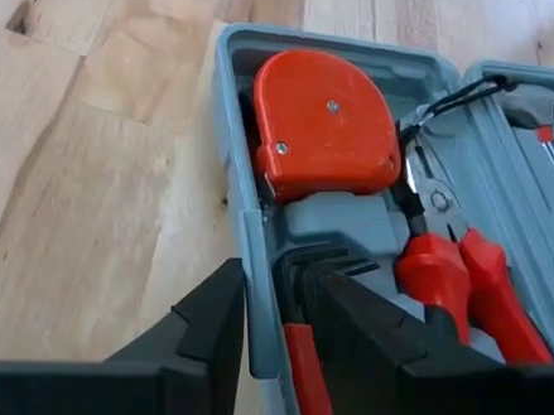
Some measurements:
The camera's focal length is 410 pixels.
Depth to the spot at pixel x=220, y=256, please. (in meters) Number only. 0.147
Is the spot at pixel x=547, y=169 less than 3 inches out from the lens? No
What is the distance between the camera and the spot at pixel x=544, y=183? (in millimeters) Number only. 176
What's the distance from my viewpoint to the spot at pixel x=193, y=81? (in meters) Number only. 0.173
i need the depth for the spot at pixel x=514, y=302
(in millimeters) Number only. 151
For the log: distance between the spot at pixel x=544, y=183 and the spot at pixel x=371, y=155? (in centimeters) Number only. 8.3
